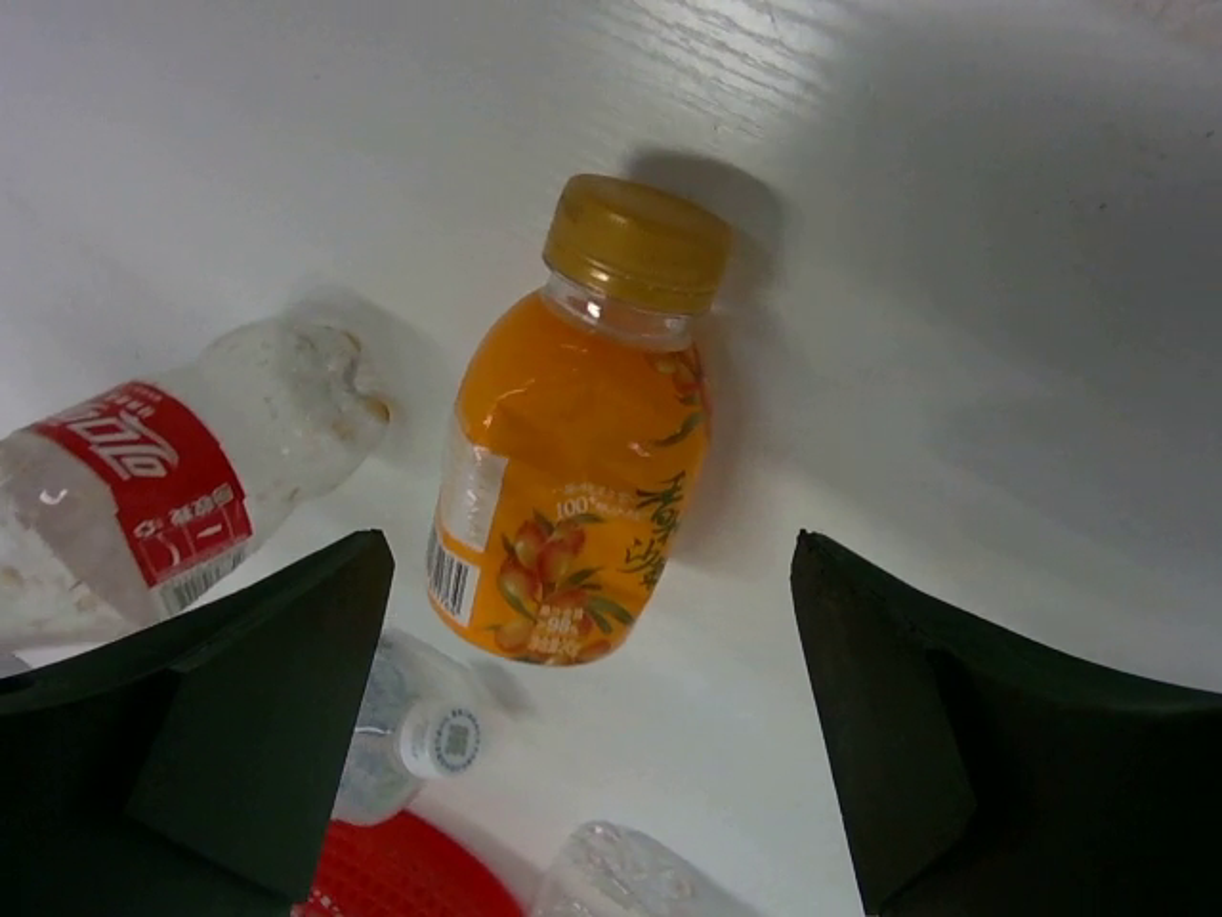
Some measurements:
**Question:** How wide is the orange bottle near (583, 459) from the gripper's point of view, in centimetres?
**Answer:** It's about 6.0cm across.

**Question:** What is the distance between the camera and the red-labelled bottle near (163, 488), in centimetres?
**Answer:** 19.1cm or so.

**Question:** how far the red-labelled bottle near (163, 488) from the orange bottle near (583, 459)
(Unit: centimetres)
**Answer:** Best guess: 11.2cm.

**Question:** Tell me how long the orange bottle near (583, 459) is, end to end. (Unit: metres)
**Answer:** 0.119m, roughly.

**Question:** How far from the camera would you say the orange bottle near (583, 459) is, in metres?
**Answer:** Somewhere near 0.169m.

